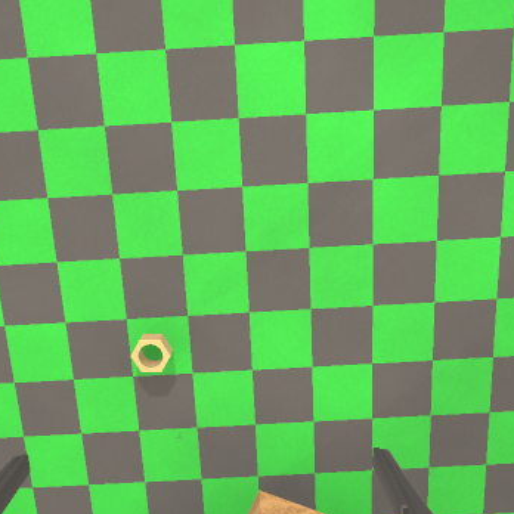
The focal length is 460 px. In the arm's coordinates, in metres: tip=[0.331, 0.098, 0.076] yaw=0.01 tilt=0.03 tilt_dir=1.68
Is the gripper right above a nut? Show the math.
Nut: pixel (145, 362)
Going straight down, the gripper lands at: (208, 407)
Offset right in the picture ≈ -0.018 m
Offset up in the picture ≈ 0.016 m
Picture right, in the arm's axes = (cos(yaw), sin(yaw)) = (cos(0.01), sin(0.01)) = (1.000, 0.010)
Picture up, in the arm's axes = (-sin(yaw), cos(yaw)) = (-0.010, 1.000)
Move = offset right × picture right + offset up × picture up = -0.018 × (1.000, 0.010) + 0.016 × (-0.010, 1.000) = (-0.018, 0.016) m
New position = tip + move = (0.331, 0.098) + (-0.018, 0.016) = (0.313, 0.114) m
Length of the move = √((-0.018)² + 0.016²) = 0.024 m
Lined up (within 0.02 m)? 0.024 ≥ 0.02, so no
